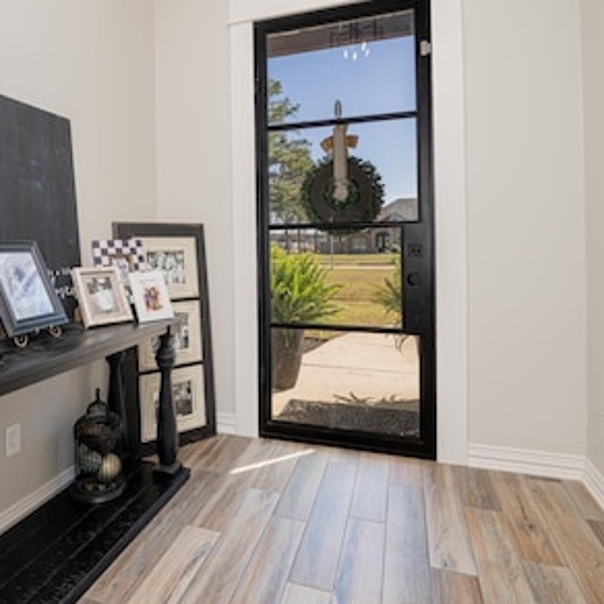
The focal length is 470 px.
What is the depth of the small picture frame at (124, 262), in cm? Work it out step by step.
Opposite edges: (92, 260), (148, 260)
True size ≈ 26.6 cm
Size in pixels = 148 - 92 = 56 px
Depth = focal length · true size / size in pixels = 470 · 26.6 / 56 = 223.2 cm
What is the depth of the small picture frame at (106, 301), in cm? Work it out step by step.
Opposite edges: (95, 266), (107, 325)
True size ≈ 25.6 cm
Size in pixels = √((107 - 95)² + (325 - 266)²) = 60 px
Depth = focal length · true size / size in pixels = 470 · 25.6 / 60 = 200.5 cm
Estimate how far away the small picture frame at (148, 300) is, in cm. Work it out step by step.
Opposite edges: (143, 270), (155, 322)
True size ≈ 24.3 cm
Size in pixels = √((155 - 143)² + (322 - 270)²) = 53 px
Depth = focal length · true size / size in pixels = 470 · 24.3 / 53 = 215.5 cm
